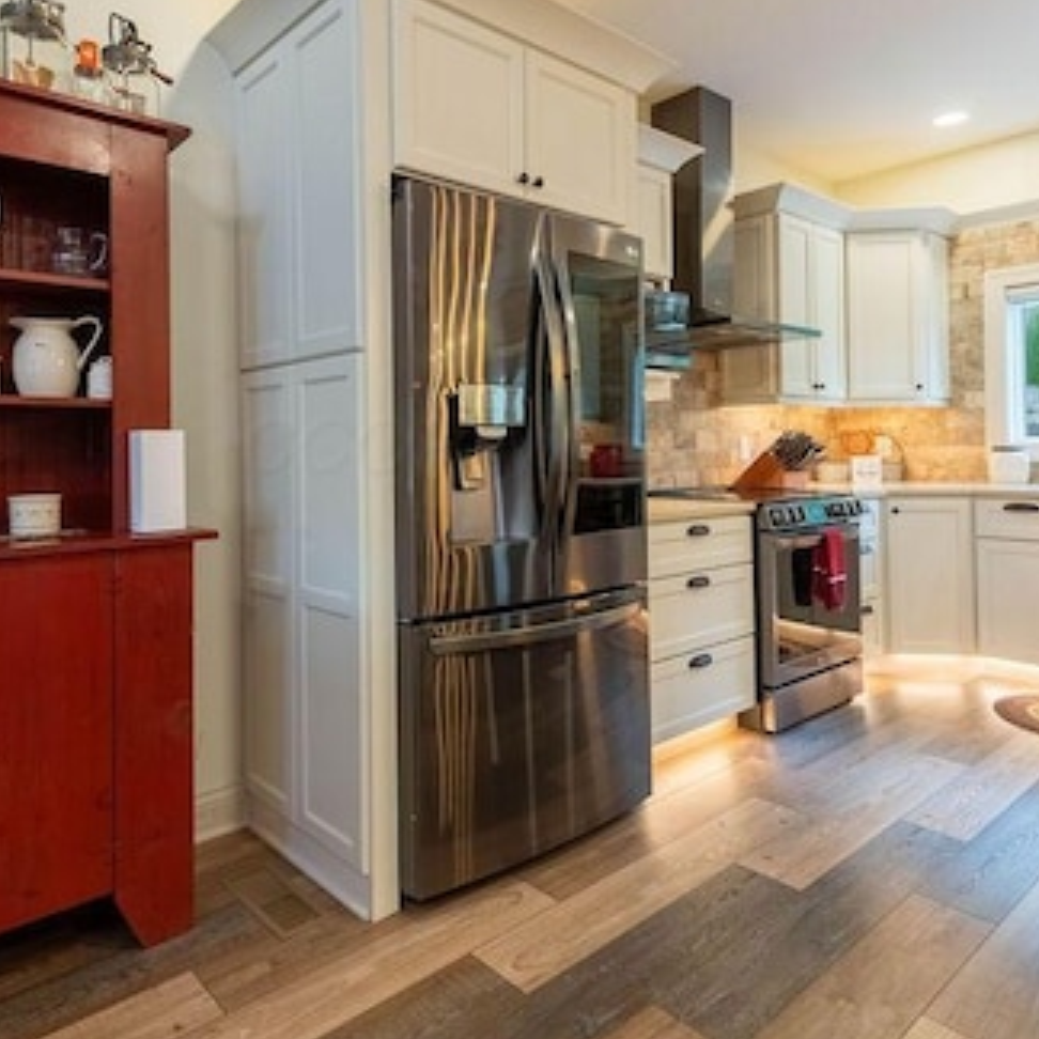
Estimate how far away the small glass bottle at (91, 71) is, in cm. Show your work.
Edge pixels: (83, 38), (95, 102)
Real span ~ 17.0 cm
Span in the image = sqrt((95 - 83)**2 + (102 - 38)**2) = 65 px
Focal length ~ 770 px
Depth = focal length * real span / span in the image = 770 * 17.0 / 65 = 201.4 cm
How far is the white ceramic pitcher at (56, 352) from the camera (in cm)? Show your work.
Edge pixels: (9, 326), (104, 327)
Real span ~ 23.1 cm
Span in the image = sqrt((104 - 9)**2 + (327 - 326)**2) = 95 px
Depth = focal length * real span / span in the image = 770 * 23.1 / 95 = 187.2 cm
